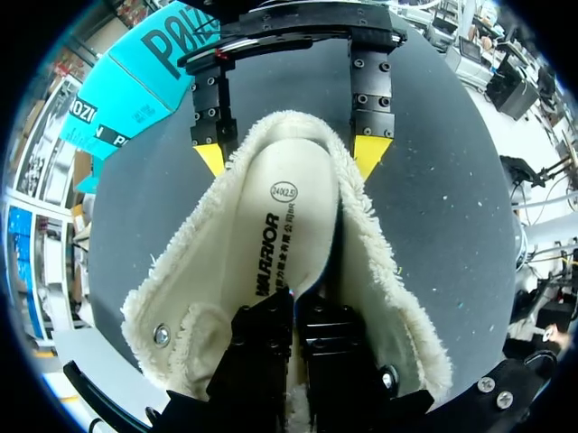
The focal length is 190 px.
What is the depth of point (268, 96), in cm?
16.9
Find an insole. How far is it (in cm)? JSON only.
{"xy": [284, 225], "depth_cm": 9.9}
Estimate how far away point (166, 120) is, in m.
0.205
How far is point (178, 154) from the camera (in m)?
0.182
